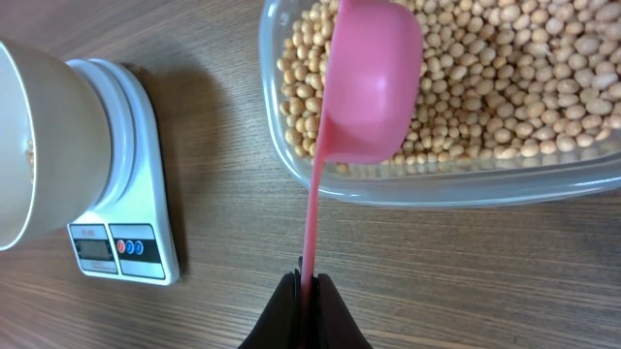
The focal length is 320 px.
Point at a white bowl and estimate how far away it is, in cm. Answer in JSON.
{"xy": [52, 114], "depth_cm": 21.0}
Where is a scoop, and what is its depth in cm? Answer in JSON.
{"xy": [375, 53], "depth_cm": 11.7}
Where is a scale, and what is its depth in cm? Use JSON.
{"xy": [119, 234], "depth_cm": 30.3}
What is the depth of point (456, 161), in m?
0.15
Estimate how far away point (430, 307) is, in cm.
19.7
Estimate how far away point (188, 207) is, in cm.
28.6
